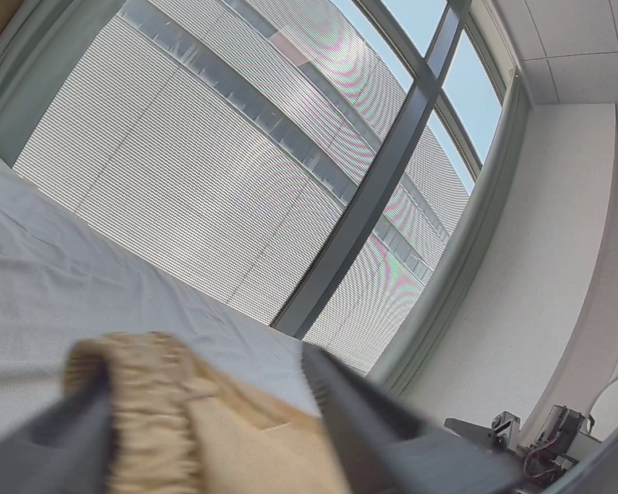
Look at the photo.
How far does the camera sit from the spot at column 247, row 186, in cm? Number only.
118
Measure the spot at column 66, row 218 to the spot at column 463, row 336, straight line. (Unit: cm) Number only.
227
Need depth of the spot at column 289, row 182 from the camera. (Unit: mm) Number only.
1306
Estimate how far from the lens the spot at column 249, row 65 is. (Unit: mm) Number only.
1044
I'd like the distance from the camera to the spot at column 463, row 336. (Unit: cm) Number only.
198
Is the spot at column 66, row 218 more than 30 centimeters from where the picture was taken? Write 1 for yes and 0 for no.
1
